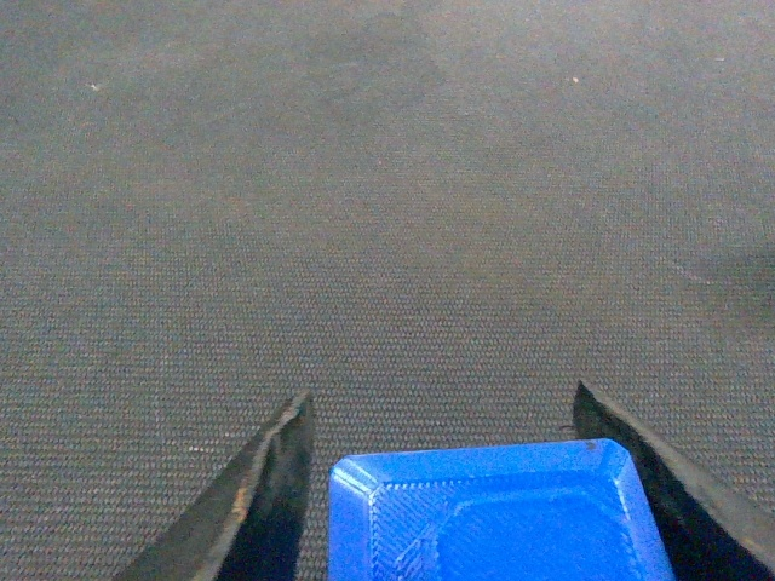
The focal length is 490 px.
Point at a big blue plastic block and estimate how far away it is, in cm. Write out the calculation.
Position in the image: (537, 511)
Edges: (329, 510), (649, 510)
Size in the image = 649 - 329 = 320 px
Actual size ≈ 4.4 cm
Distance = focal length × actual size / size in the image = 490 × 4.4 / 320 = 6.7 cm
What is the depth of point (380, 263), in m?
0.190
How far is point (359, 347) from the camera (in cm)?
16.5
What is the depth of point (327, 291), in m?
0.181
